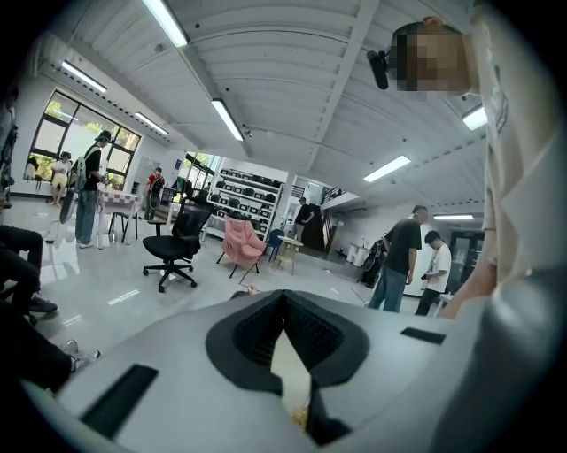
deeper of the surface at column 343, row 278 and the surface at column 255, row 140: the surface at column 343, row 278
3D dist the surface at column 255, row 140 to the surface at column 260, row 228: 2.34 m
the surface at column 260, row 228 camera distance: 3.64 m
